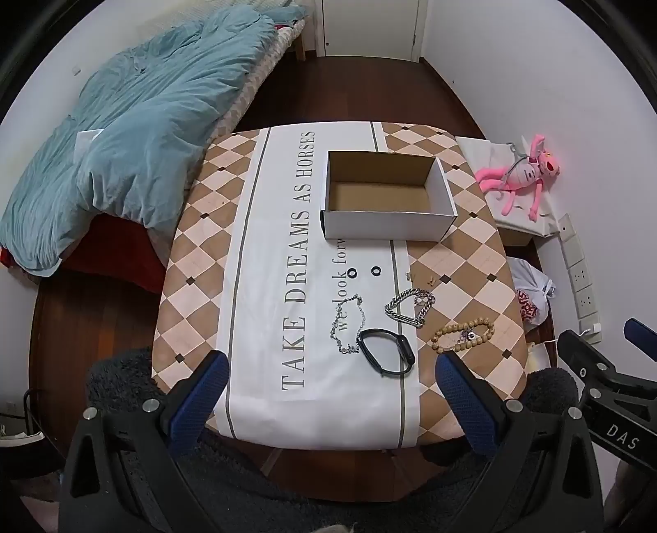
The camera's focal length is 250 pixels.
Input: Does pixel <329, 347> or pixel <279, 66> sit farther from the camera?
Output: Pixel <279, 66>
Input: Relative to pixel <487, 424>, how far back does pixel <281, 176> sit?
Output: 35.4 cm
Input: What's the spatial distance between pixel <279, 66> and pixel <281, 176>?
Output: 199.9 cm
Input: If you measured straight from pixel <370, 399> to pixel <329, 347> with a ruler, what would you get?
Output: 8.5 cm
Input: Estimate the distance between the camera and pixel <272, 396>.
Output: 28.4 cm
Input: Is pixel <295, 338> more distant from the camera than 15 cm? Write 1 for yes and 0 for no.
Output: 1
